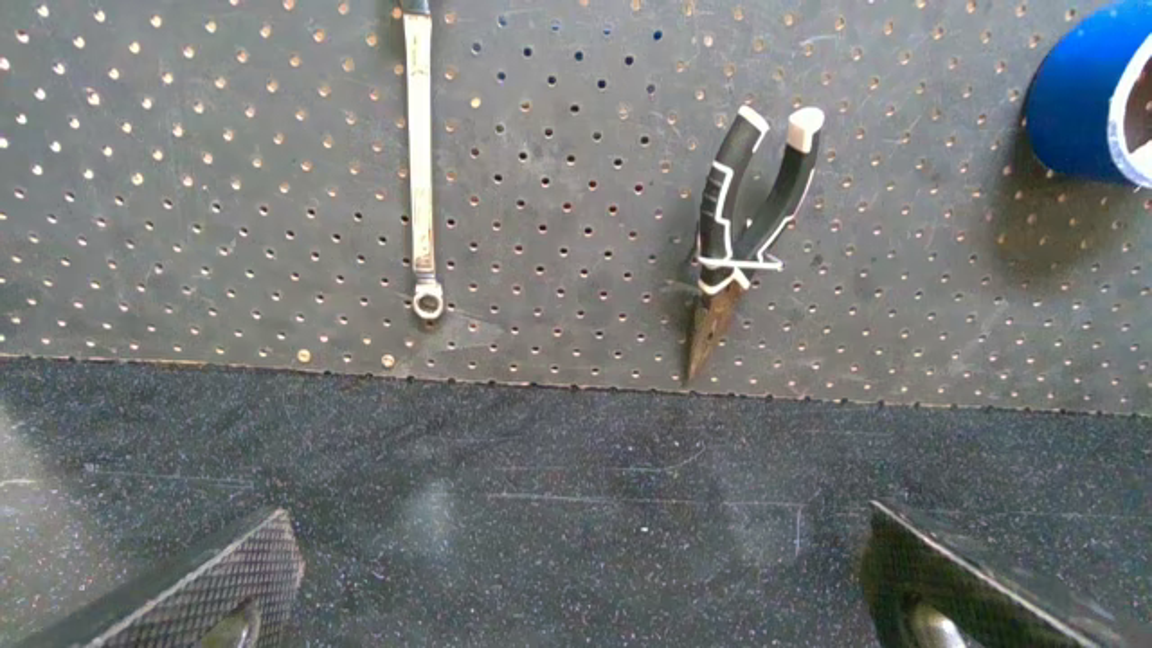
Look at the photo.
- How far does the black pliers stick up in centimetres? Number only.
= 17.8
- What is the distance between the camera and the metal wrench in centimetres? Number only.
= 35.4
